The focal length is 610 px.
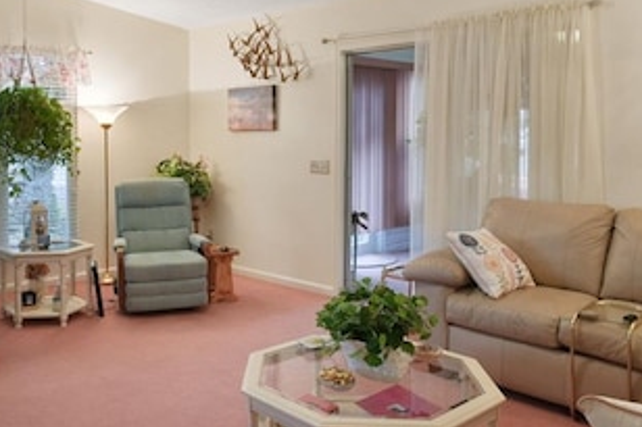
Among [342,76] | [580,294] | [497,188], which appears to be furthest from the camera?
[342,76]

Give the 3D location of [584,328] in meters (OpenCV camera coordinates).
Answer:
(1.20, 0.51, 3.06)

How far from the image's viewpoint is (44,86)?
498 centimetres

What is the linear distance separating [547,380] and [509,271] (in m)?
0.60

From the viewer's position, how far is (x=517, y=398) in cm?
338

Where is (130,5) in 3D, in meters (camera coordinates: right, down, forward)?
(-1.78, -1.94, 5.30)

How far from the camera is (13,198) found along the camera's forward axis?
4.91 m

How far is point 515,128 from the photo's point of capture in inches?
160

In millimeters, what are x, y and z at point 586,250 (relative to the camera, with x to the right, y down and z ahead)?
(1431, 183, 3575)

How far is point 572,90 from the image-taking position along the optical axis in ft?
12.6

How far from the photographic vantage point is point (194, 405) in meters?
3.11

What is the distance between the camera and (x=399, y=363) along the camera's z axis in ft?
8.16

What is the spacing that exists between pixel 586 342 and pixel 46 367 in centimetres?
288

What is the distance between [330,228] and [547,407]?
2294 millimetres

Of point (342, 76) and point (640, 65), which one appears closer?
point (640, 65)

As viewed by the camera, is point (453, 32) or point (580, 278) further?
point (453, 32)

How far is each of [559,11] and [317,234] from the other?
2502mm

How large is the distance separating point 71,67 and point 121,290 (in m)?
2.11

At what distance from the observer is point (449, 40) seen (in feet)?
14.1

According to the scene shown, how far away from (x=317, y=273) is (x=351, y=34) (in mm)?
2031

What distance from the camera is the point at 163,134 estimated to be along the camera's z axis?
5936mm

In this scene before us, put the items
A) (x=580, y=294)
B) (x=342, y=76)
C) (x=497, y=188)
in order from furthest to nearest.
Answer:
(x=342, y=76) → (x=497, y=188) → (x=580, y=294)

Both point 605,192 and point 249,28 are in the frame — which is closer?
point 605,192
